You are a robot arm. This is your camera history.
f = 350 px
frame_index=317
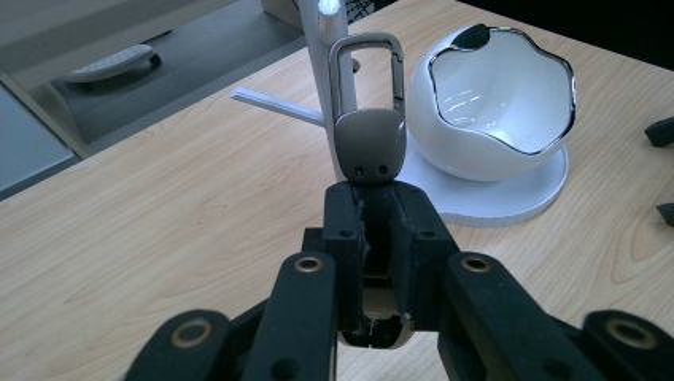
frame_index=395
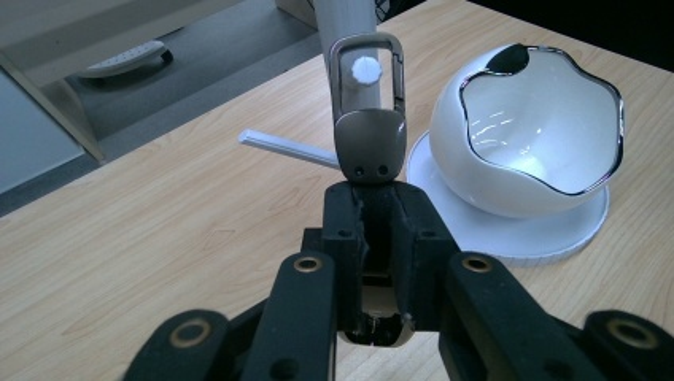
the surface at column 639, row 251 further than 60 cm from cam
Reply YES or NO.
NO
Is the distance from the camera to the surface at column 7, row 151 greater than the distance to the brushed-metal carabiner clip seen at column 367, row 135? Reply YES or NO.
YES
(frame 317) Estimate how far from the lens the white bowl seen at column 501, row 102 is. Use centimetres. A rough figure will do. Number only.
33
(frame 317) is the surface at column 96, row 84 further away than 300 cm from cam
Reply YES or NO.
NO
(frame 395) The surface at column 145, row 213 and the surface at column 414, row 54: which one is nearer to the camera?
surface at column 145, row 213
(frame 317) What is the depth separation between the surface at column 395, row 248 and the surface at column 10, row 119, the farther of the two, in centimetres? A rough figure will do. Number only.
100
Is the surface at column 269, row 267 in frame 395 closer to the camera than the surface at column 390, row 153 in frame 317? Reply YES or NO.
NO
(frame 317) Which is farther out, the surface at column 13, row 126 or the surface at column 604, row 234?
surface at column 13, row 126
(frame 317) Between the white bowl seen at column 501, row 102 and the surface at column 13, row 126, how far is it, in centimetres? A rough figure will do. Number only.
144
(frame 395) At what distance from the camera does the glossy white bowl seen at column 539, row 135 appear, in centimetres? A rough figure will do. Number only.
30
